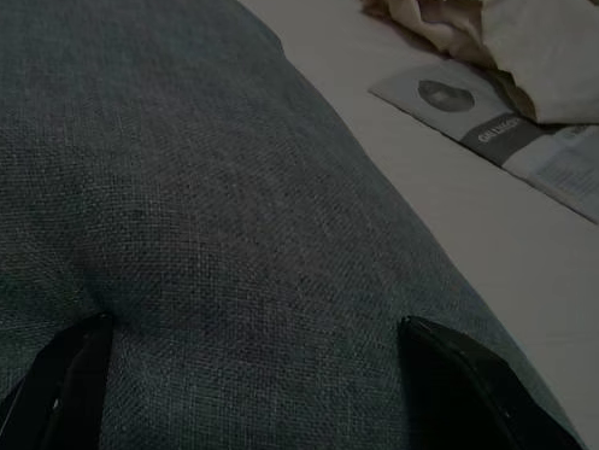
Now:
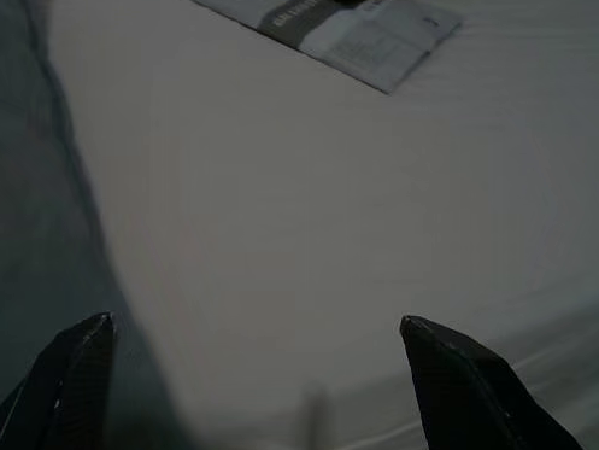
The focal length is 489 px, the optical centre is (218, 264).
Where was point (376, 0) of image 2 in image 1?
[575, 129]
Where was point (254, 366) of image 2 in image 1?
out of view
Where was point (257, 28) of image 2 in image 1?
[460, 141]
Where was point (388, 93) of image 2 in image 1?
[596, 223]
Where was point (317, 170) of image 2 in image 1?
[538, 293]
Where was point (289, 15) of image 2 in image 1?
[493, 133]
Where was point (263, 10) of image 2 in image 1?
[467, 125]
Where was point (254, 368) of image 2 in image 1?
out of view
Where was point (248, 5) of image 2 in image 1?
[452, 118]
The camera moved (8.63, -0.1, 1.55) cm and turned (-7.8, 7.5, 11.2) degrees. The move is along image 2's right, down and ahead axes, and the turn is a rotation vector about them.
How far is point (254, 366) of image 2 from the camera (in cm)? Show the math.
In image 1: out of view, so can't triangulate
Estimated depth ~ 21.7 cm
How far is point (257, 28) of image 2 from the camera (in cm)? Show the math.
In image 1: (460, 141)
Lens distortion: small
Without the rotation = (460, 141) rotated by (7.8, -7.5, -11.2) degrees = (361, 37)
Shift in x = 361 - 257 = 104 px
Pixels from centre = 361 - 218 = 143 px
Depth = (focal length * move right - pixels from centre * move ahead) / shift = (489 * 8.63 - 143 * 1.55) / 104 = (4220.07 - 221.65) / 104 = 3998.42 / 104 = 38.4 cm
